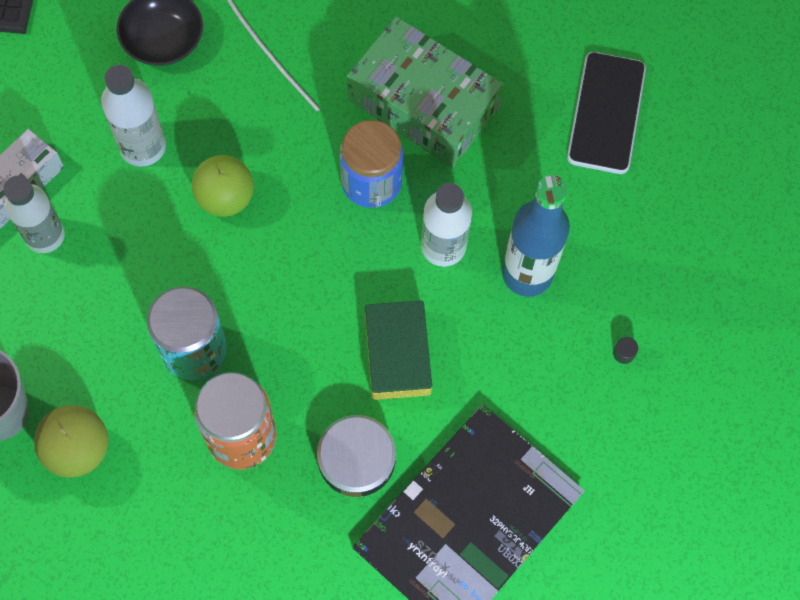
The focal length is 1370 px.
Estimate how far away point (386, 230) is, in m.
1.60
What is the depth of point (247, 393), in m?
1.39
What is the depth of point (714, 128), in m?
1.65
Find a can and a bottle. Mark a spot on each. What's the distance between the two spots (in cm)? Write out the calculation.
Can: pixel (356, 455), depth: about 146.8 cm
Bottle: pixel (537, 239), depth: about 142.9 cm
Gap in the image plane: about 29.9 cm
Depth gap = 146.8 - 142.9 = 3.9 cm
Total distance = sqrt(gap in the image plane^2 + depth gap^2) = sqrt(29.9^2 + 3.9^2) = 30.2 cm
